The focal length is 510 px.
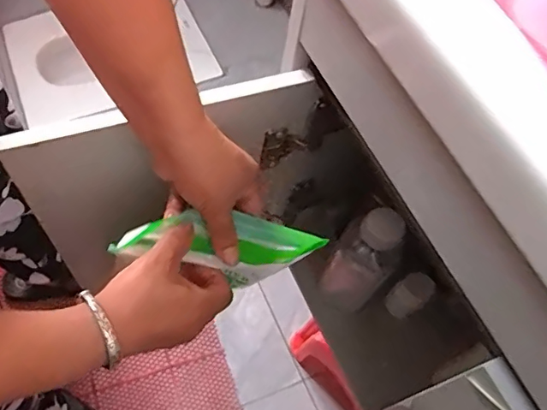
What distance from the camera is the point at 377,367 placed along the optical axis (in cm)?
60.8

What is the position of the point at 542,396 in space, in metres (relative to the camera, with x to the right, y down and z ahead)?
(0.142, 0.103, 0.290)

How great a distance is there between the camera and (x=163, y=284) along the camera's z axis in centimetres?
34.2

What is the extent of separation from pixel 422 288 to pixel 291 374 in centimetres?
44.0

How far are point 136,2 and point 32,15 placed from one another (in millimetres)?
1138

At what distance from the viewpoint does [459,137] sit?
0.253 metres

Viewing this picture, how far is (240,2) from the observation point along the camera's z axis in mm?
1381

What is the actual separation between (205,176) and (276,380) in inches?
27.44

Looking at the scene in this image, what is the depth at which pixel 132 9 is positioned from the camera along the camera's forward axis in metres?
0.292

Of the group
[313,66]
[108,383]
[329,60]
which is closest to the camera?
[329,60]

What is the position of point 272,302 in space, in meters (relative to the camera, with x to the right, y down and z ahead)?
(-0.003, 0.194, 1.008)

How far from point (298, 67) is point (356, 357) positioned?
0.356 m

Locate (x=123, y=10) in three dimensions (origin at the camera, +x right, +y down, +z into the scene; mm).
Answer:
(-88, -114, 290)

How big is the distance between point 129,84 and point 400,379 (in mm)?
461

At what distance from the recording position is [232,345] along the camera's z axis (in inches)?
38.37

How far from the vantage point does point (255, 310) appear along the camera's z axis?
1.005 metres

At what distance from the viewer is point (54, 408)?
0.795 meters

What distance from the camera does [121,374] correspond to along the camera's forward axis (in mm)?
916

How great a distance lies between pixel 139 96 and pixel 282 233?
0.152 meters

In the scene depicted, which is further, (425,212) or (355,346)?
(355,346)

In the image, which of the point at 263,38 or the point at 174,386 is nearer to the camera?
the point at 174,386

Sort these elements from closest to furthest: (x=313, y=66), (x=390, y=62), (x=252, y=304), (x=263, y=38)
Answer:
(x=390, y=62)
(x=313, y=66)
(x=252, y=304)
(x=263, y=38)
